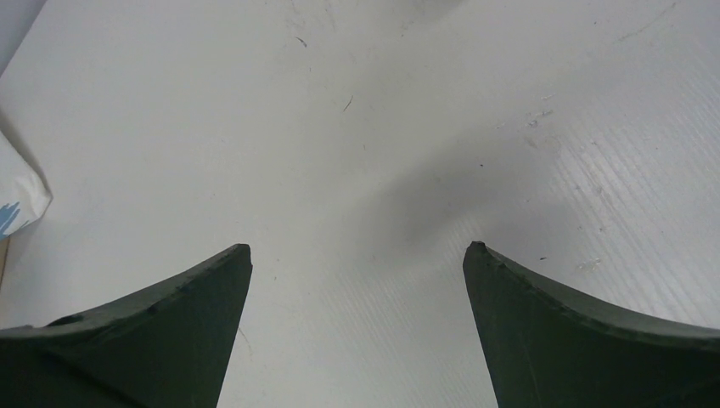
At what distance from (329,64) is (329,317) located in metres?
0.203

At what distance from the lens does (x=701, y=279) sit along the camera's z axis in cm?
19.9

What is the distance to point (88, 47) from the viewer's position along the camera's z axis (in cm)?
42.3

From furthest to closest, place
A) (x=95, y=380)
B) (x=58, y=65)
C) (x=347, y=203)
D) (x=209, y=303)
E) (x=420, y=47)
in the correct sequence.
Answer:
(x=58, y=65) > (x=347, y=203) > (x=420, y=47) > (x=209, y=303) > (x=95, y=380)

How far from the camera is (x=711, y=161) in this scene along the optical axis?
195 mm

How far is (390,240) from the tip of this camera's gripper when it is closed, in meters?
0.129

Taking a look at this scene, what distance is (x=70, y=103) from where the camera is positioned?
44.3 cm

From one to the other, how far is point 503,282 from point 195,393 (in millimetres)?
93

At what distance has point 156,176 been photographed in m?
0.381

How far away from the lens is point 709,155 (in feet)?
0.640

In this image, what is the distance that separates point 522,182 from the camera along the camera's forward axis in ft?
0.769

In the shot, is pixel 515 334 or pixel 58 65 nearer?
pixel 515 334

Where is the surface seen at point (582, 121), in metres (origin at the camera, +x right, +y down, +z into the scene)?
(0.135, -0.048, 0.219)

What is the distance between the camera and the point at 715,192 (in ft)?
0.639

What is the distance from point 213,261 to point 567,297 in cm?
10.3

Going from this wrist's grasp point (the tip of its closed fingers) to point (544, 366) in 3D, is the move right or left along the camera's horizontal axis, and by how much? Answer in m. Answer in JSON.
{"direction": "right", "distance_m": 0.045}

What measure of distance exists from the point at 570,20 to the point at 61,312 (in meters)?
0.633

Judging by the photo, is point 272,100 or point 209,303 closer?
point 209,303

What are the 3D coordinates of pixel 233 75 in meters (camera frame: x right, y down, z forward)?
(-0.112, -0.114, 0.331)

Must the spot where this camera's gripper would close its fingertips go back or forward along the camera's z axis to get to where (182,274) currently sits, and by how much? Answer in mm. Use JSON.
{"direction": "back", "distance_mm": 43}

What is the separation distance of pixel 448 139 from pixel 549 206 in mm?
78

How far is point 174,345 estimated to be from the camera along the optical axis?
3.49 inches

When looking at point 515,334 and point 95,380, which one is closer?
point 95,380

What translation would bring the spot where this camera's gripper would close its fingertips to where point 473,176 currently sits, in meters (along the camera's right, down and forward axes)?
(0.079, -0.035, 0.098)

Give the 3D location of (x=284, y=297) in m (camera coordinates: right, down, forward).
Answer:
(-0.064, 0.083, 0.320)

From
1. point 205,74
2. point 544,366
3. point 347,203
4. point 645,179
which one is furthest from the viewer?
point 205,74

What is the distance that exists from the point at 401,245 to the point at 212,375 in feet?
0.588
